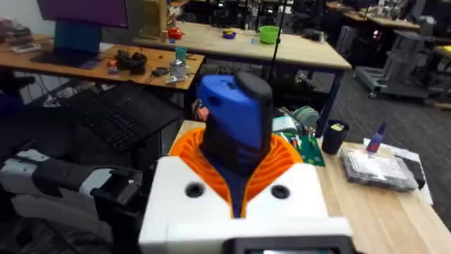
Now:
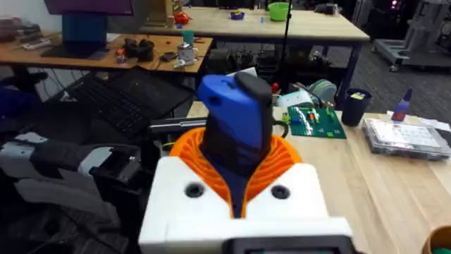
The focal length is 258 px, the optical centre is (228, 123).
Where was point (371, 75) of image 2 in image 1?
[352, 100]
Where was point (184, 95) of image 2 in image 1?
[174, 114]
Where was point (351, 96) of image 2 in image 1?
[331, 127]
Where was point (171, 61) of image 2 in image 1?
[163, 76]
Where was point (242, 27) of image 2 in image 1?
[233, 46]
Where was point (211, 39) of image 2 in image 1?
[202, 57]
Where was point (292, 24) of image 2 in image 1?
[280, 48]
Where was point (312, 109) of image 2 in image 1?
[295, 135]
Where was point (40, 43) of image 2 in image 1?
[30, 47]
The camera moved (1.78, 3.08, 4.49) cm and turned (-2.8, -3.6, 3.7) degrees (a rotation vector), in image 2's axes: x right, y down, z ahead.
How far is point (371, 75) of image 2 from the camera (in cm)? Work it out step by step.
Same point in image 1: (352, 100)
Lens distortion: small
With the camera's turn undone = (352, 100) rotated by (2.8, 3.6, -3.7) degrees = (371, 77)
Shift in y = 77 - 75 = 2 px, too small to triangulate
Depth by eye: about 351.0 cm
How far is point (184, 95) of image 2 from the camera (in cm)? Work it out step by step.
Same point in image 1: (174, 114)
Lens distortion: small
With the camera's turn undone = (174, 114) rotated by (2.8, 3.6, -3.7) degrees = (190, 104)
Shift in y = 104 - 95 = 9 px, too small to triangulate
Depth by eye: about 94.0 cm
